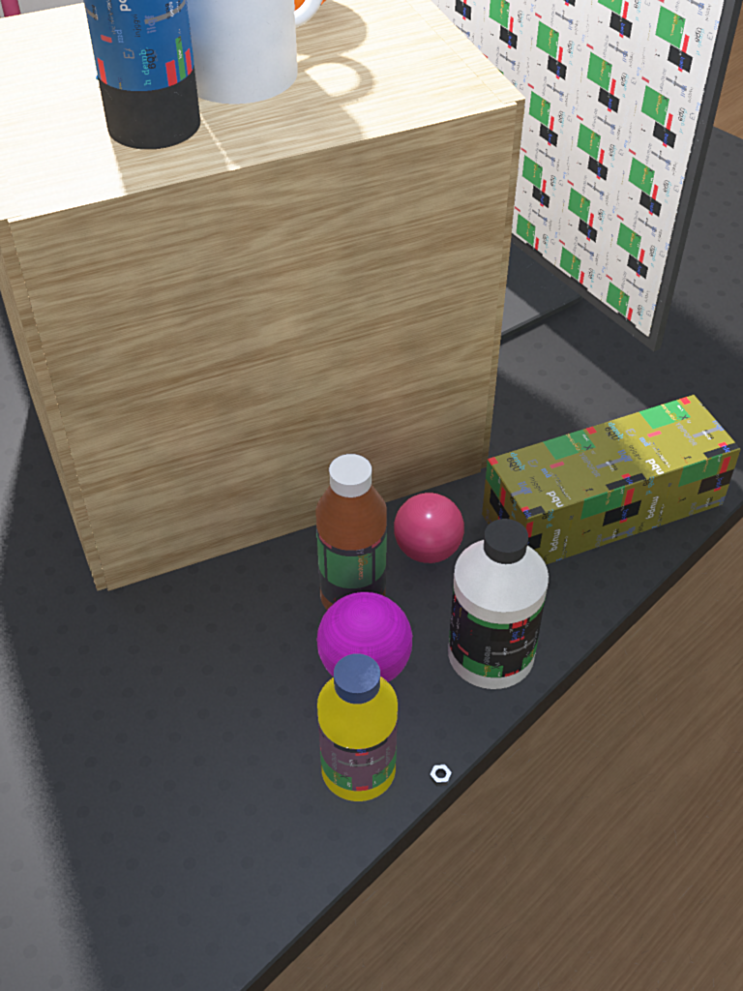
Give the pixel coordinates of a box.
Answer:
[612,478]

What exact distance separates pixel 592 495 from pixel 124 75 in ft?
1.524

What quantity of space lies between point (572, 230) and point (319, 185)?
35.4 cm

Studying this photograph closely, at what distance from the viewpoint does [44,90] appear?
79.8 centimetres

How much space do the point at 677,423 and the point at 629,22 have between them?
0.315 m

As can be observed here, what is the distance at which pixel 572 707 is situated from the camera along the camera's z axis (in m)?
1.796

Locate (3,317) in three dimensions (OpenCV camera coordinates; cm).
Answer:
(-36.6, -17.6, 119.0)

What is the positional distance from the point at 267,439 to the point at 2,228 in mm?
276

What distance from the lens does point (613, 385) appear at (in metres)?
1.124

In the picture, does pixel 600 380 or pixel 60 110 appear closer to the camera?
pixel 60 110

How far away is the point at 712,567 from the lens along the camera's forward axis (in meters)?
1.974

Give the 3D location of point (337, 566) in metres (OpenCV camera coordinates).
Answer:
(-0.026, 0.053, 0.897)

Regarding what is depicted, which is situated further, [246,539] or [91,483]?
[246,539]

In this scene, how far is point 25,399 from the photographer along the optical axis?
3.648 ft

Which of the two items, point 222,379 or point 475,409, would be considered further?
point 475,409

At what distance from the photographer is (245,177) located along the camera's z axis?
0.742 metres

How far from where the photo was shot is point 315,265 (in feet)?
2.669

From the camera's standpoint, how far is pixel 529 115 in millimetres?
1032
